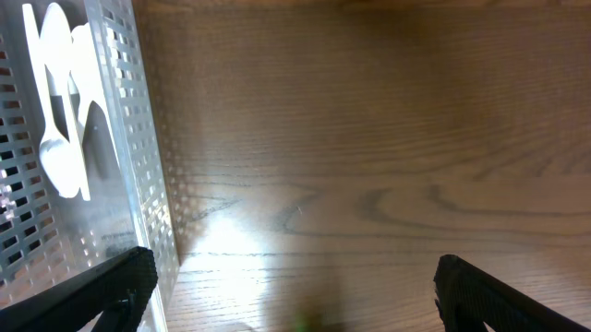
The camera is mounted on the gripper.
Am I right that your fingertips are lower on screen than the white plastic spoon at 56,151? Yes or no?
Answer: yes
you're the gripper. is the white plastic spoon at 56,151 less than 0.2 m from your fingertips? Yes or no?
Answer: no
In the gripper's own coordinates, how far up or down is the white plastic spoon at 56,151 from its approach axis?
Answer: down 0.029 m
